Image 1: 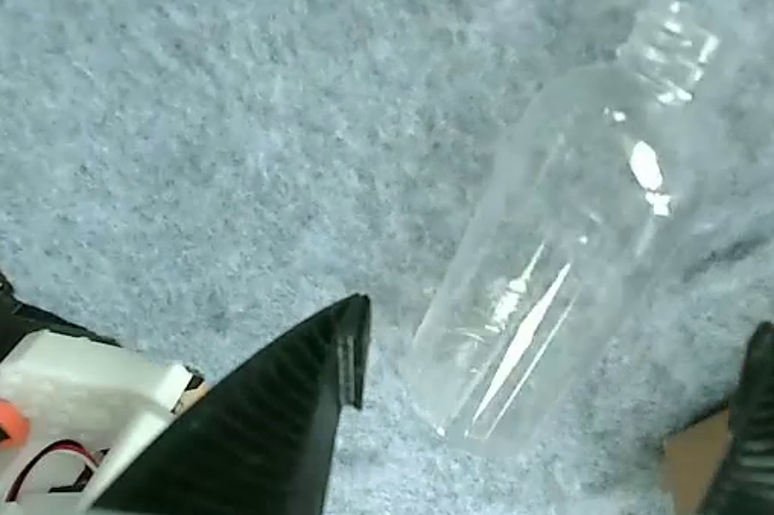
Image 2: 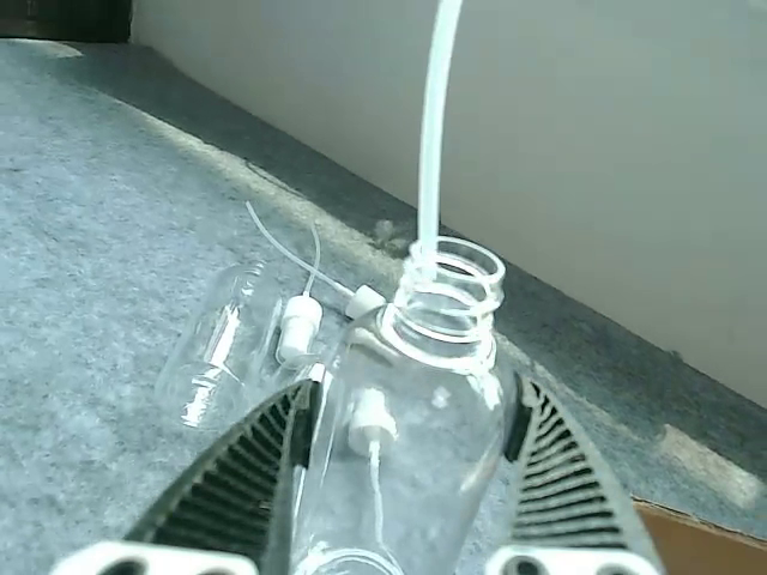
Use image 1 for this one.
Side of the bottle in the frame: right.
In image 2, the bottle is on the left.
